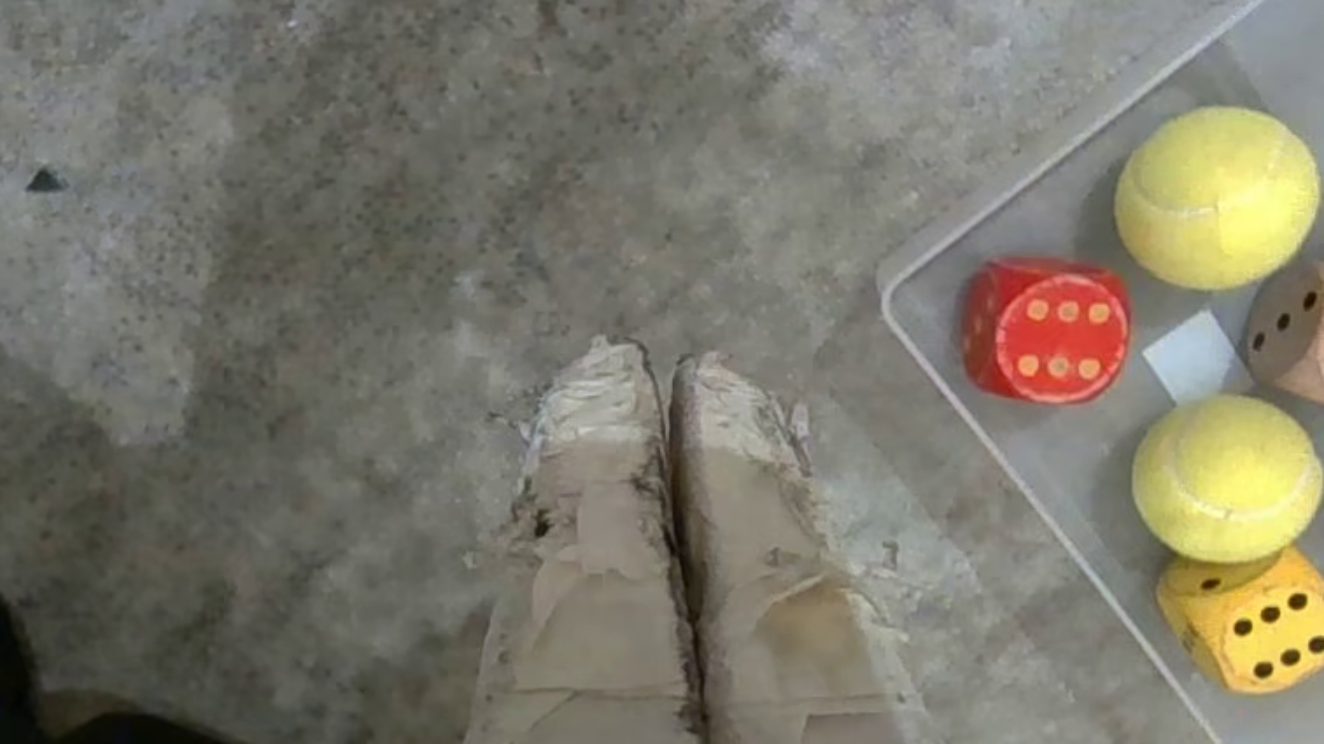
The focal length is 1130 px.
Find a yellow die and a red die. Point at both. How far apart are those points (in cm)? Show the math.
Yellow die: at (1256, 624), depth ≈ 42.4 cm
Red die: at (1044, 333), depth ≈ 40.1 cm
Offset in the image plane ≈ 14.1 cm
Depth offset = 42.4 − 40.1 = 2.3 cm
Distance = √(offset in the image plane² + depth offset²) = √(14.1² + 2.3²) = 14.3 cm
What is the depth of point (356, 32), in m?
0.44
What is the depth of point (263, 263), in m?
0.46
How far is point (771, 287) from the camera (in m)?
0.45
